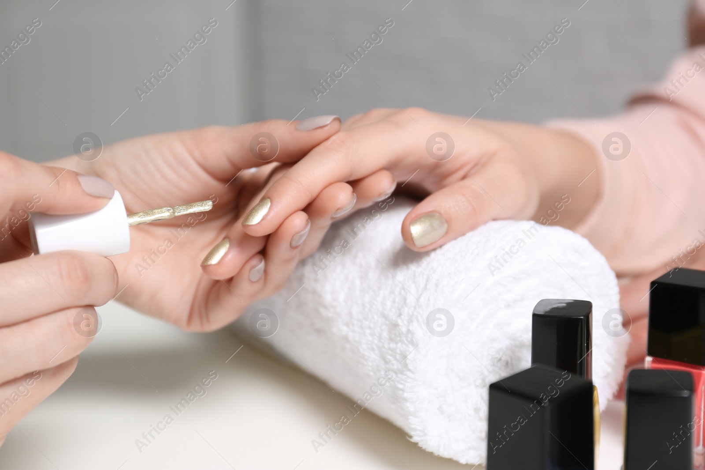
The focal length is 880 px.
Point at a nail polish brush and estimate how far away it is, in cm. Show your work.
Pixel: (98, 227)
Edges: (31, 239), (211, 208)
Size in pixels = sqrt((211 - 31)**2 + (239 - 208)**2) = 183 px
Real size ~ 6.2 cm
Depth = focal length * real size / size in pixels = 880 * 6.2 / 183 = 29.8 cm
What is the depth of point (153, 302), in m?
0.39
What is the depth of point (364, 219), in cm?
35.8
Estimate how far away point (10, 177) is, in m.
0.29
